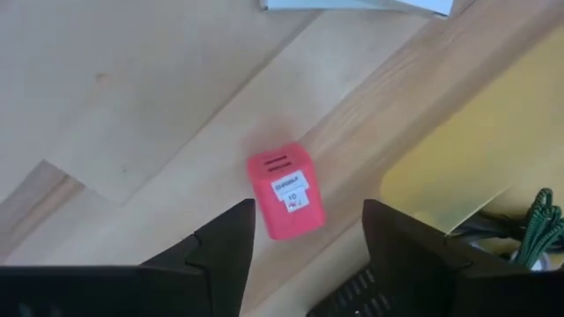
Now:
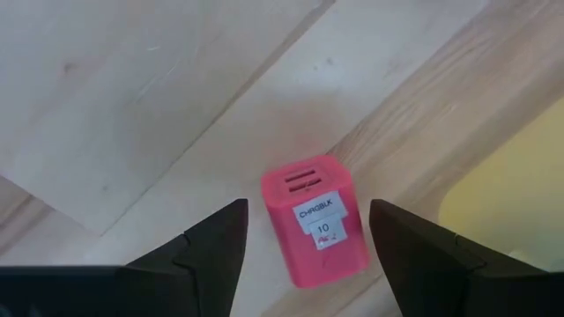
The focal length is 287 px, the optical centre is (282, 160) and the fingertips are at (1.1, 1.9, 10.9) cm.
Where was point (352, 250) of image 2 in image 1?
[313, 212]
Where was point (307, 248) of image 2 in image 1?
[281, 211]
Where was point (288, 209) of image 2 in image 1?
[267, 183]
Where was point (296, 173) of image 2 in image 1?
[273, 158]
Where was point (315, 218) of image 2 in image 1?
[286, 190]
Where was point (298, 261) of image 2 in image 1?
[274, 220]
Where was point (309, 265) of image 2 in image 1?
[282, 223]
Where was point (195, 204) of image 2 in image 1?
[194, 181]
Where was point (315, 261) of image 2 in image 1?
[286, 221]
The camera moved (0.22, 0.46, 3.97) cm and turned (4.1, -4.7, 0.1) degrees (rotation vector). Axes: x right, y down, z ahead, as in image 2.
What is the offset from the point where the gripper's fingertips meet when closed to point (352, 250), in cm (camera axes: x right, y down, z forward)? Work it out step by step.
Match in image 1: (313, 212)
Lens distortion: small
Without the rotation = (313, 212) rotated by (-4.1, 4.7, -0.1) degrees = (338, 234)
Shift in y = 234 - 250 = -16 px
Pixels from centre = 234 - 160 = 74 px
Depth = (focal length * move down - pixels from centre * move ahead) / shift = (287 * 0.46 - 74 * 3.97) / (-16) = (132.02 - 293.78) / (-16) = -161.76 / (-16) = 10.1 cm
Right of the camera = (x - centre x) * depth / focal length = (352 - 282) * 10.1 / 287 = 2.5 cm
Down from the camera = (y - centre y) * depth / focal length = (250 - 160) * 10.1 / 287 = 3.2 cm
From the fingertips = (right, down, depth) - fingertips = (2.5, 3.2, 10.1) - (1.1, 1.9, 10.9) = (1.4, 1.3, -0.8) cm
Would the fingertips close on that exact spot? yes
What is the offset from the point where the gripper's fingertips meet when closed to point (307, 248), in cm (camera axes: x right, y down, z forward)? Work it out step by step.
Match in image 1: (281, 211)
Lens distortion: small
Without the rotation = (281, 211) rotated by (-4.1, 4.7, -0.1) degrees = (305, 233)
Shift in y = 233 - 248 = -15 px
Pixels from centre = 233 - 160 = 73 px
Depth = (focal length * move down - pixels from centre * move ahead) / shift = (287 * 0.46 - 73 * 3.97) / (-15) = (132.02 - 289.81) / (-15) = -157.79 / (-15) = 10.5 cm
Right of the camera = (x - centre x) * depth / focal length = (307 - 282) * 10.5 / 287 = 0.9 cm
Down from the camera = (y - centre y) * depth / focal length = (248 - 160) * 10.5 / 287 = 3.2 cm
From the fingertips = (right, down, depth) - fingertips = (0.9, 3.2, 10.5) - (1.1, 1.9, 10.9) = (-0.2, 1.3, -0.4) cm
Would the fingertips close on that exact spot? maybe
